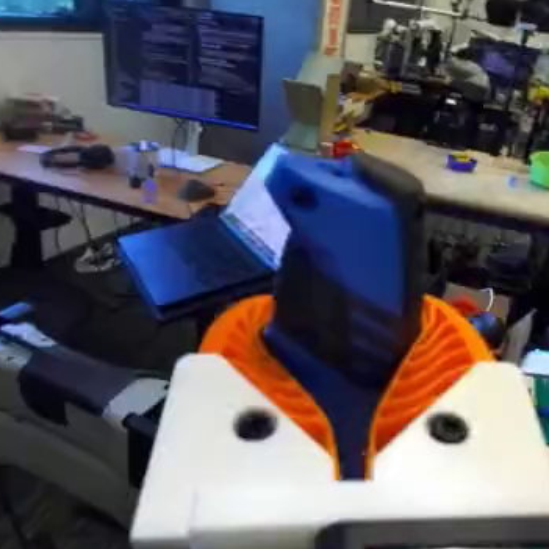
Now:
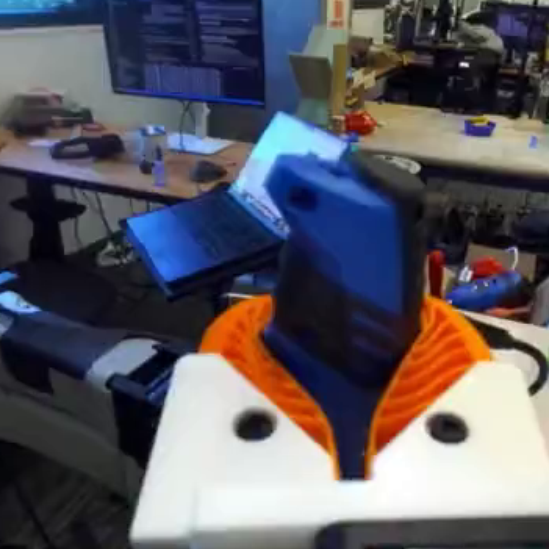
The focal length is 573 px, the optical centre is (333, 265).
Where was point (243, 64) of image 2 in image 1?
[239, 88]
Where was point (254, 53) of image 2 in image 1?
[251, 79]
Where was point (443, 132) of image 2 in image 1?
[426, 164]
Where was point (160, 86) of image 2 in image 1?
[155, 103]
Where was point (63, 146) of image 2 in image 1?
[53, 153]
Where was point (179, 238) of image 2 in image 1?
[169, 261]
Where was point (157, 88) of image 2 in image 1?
[152, 104]
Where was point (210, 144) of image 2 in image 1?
[200, 162]
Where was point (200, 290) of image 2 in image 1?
[191, 316]
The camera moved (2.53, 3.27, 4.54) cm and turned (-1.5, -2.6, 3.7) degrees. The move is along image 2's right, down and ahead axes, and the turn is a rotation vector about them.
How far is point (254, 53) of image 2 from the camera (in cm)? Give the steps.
In image 1: (251, 79)
Lens distortion: small
Corrected for the turn = (251, 79) rotated by (1.5, 2.6, -3.7) degrees = (264, 68)
Parallax in y = 68 - 53 = 15 px
Pixels from centre = 68 - 265 = -197 px
Depth = (focal length * move down - pixels from centre * move ahead) / parallax = (573 * 3.27 - (-197) * 4.54) / 15 = (1873.71 - (-894.38)) / 15 = 2768.09 / 15 = 184.5 cm
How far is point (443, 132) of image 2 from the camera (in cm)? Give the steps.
In image 1: (426, 164)
Lens distortion: small
Corrected for the turn = (426, 164) rotated by (1.5, 2.6, -3.7) degrees = (446, 141)
Parallax in y = 141 - 132 = 9 px, too small to triangulate
Depth by eye ~ 246.9 cm
